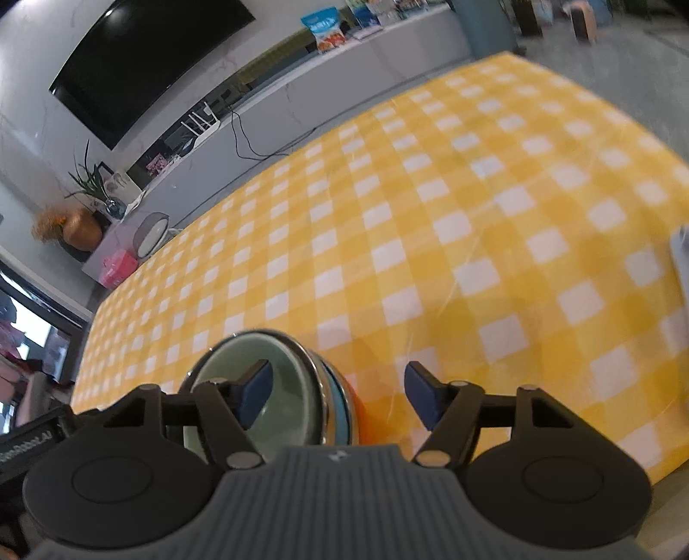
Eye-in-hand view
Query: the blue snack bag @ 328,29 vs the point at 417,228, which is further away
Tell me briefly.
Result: The blue snack bag @ 328,29 lies farther out.
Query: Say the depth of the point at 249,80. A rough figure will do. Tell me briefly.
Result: Maybe 1467 mm.
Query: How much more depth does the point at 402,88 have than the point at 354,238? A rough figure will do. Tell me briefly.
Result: 1007 mm behind.
